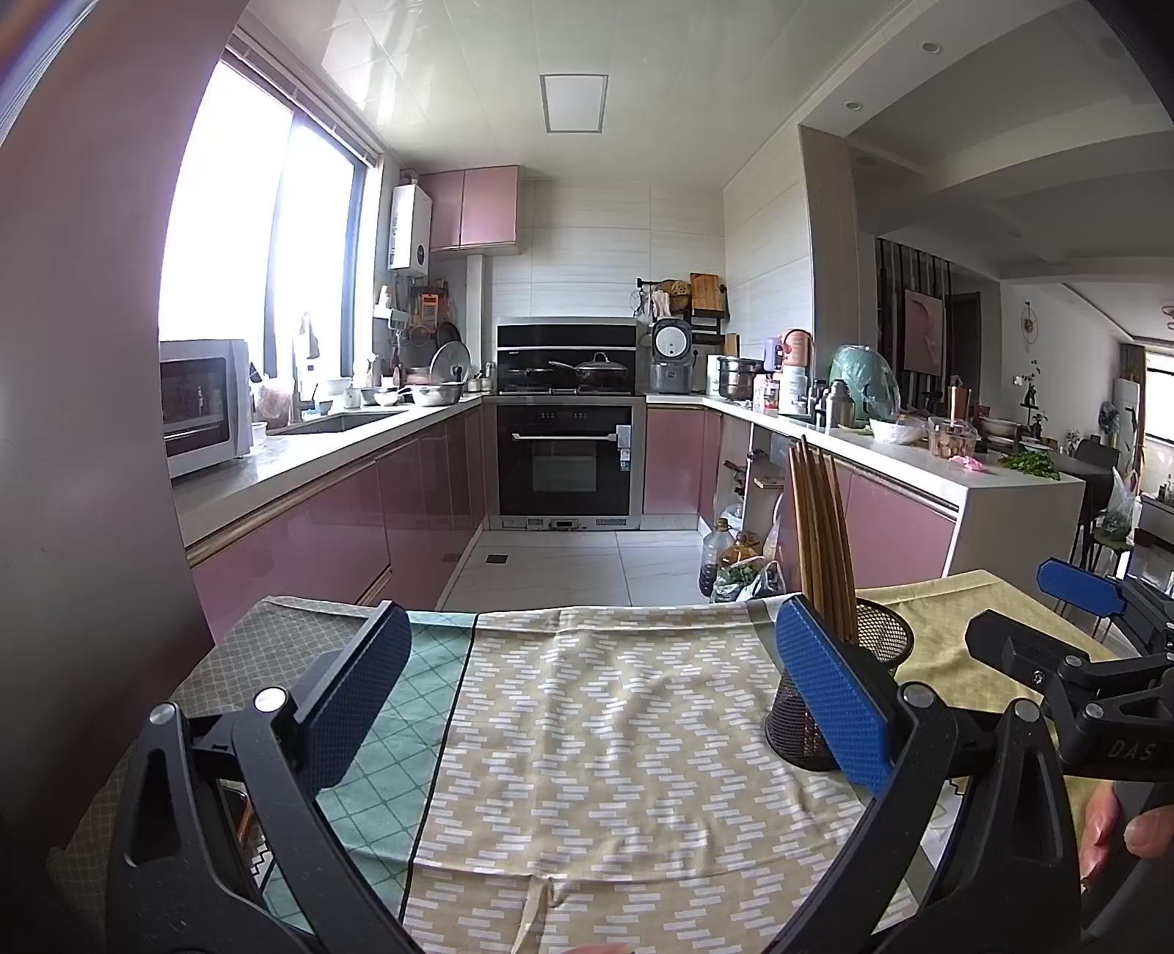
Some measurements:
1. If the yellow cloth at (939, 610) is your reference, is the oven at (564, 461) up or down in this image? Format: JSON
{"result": "up"}
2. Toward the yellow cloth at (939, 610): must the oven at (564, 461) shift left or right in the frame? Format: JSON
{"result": "right"}
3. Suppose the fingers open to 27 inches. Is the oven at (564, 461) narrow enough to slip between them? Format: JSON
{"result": false}
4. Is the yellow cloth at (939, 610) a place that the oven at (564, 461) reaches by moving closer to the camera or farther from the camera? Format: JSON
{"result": "closer"}
